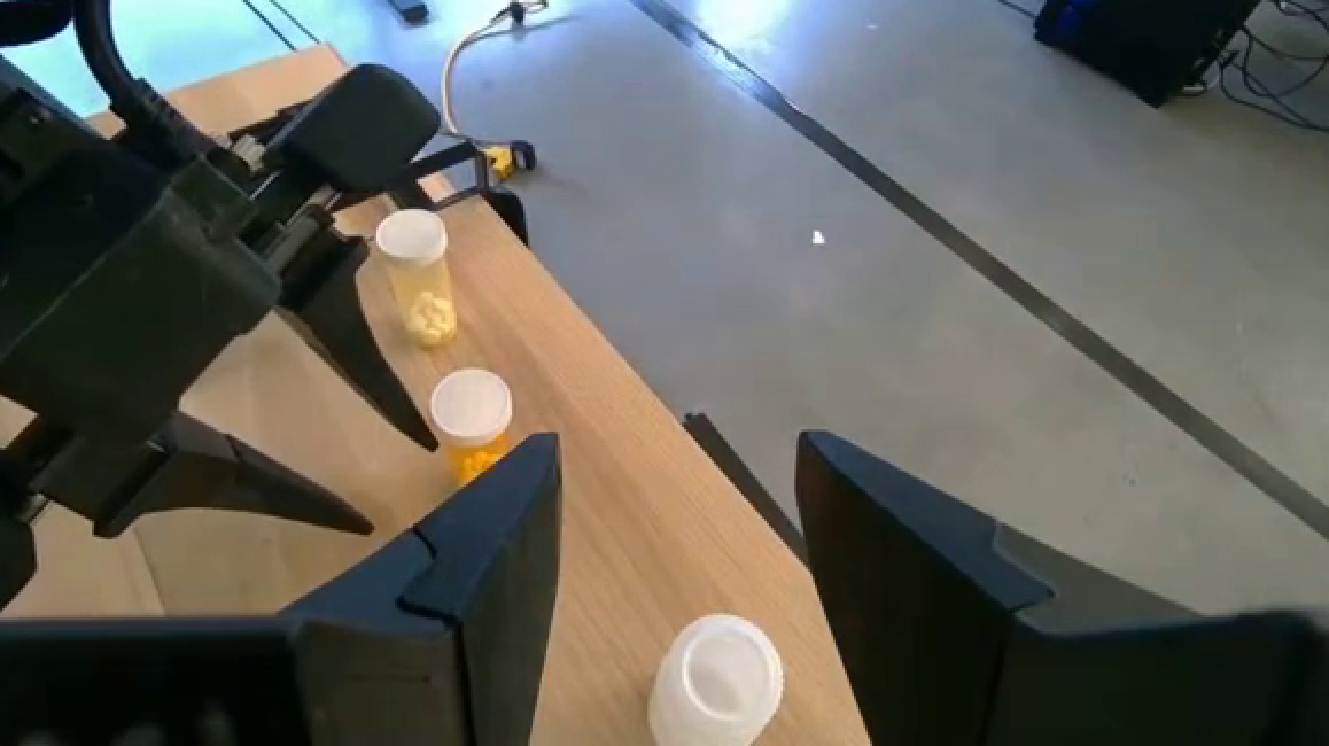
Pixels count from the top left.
Operator: If the capless yellow bottle seen at 416,276 started tipping sideways toward the white bottle seen at 719,678, which side of the capless yellow bottle seen at 416,276, right or left as the camera sees it, would need a brace?
Robot: Right
Operator: Viewing this image upside down (turned, not mirrored), which side of the capless yellow bottle seen at 416,276 is the white bottle seen at 719,678 on, right or left?
Robot: Left
